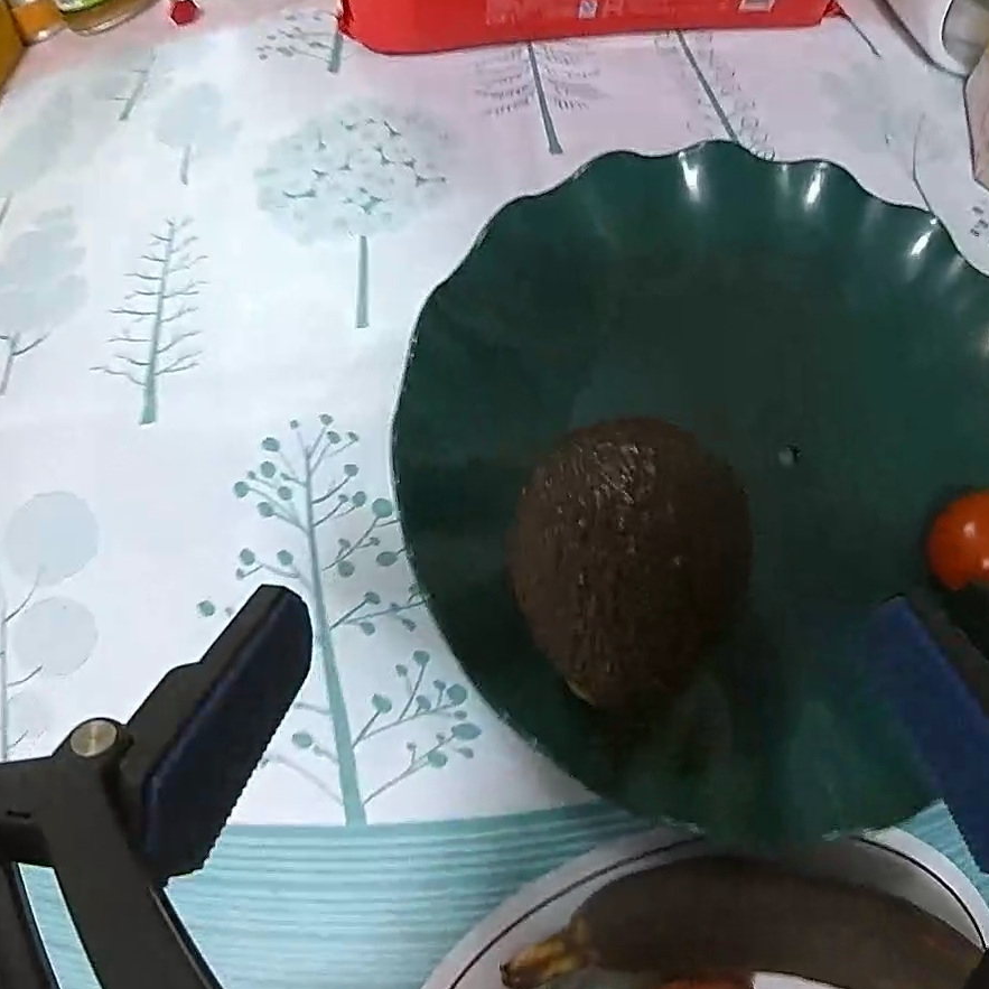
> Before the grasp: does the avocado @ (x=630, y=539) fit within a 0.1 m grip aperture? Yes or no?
yes
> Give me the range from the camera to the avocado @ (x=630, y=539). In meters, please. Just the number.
0.146
